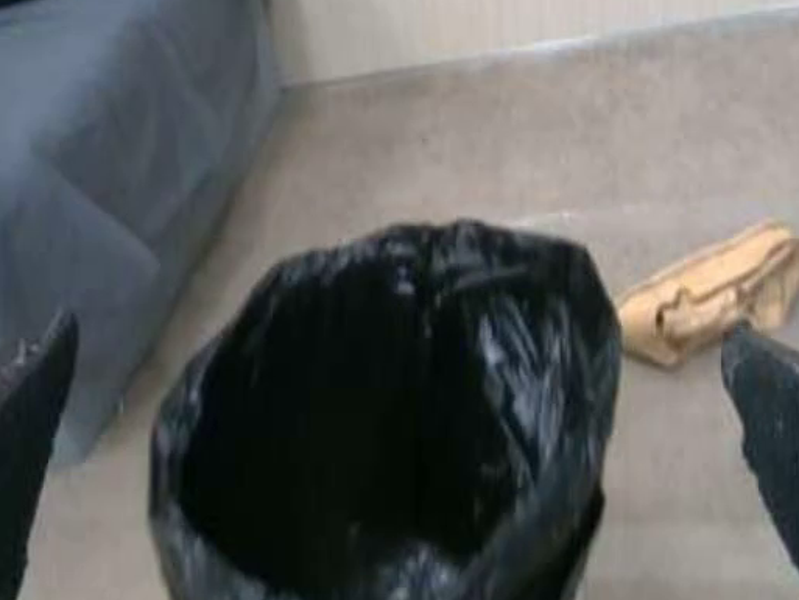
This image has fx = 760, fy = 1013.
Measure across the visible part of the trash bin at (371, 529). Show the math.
True size ≈ 21.8 cm
Opposite edges: (148, 503), (585, 554)
Apparent size = √((585 - 148)² + (554 - 503)²) = 440 px
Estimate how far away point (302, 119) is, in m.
1.319
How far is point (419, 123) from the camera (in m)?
1.196
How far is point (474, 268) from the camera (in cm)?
45.5
